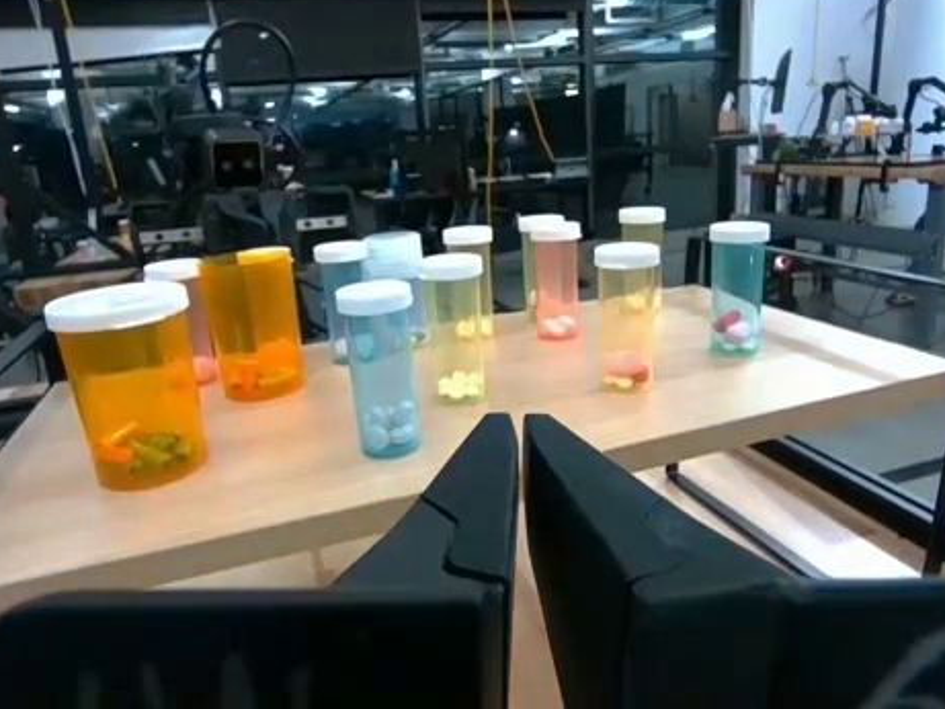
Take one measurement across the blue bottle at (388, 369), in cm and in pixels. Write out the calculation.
Actual size ~ 2.2 cm
Endpoints: (350, 371), (412, 368)
Size in the image = sqrt((412 - 350)**2 + (371 - 368)**2) = 62 px
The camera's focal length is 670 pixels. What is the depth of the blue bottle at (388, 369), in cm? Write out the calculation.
Distance from the camera = focal length * actual size / size in the image = 670 * 2.2 / 62 = 23.8 cm
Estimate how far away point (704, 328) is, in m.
0.367
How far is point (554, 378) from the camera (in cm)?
31.4
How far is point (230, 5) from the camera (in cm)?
454.6
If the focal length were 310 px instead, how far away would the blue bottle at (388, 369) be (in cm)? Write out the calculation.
Distance from the camera = focal length * actual size / size in the image = 310 * 2.2 / 62 = 11.0 cm
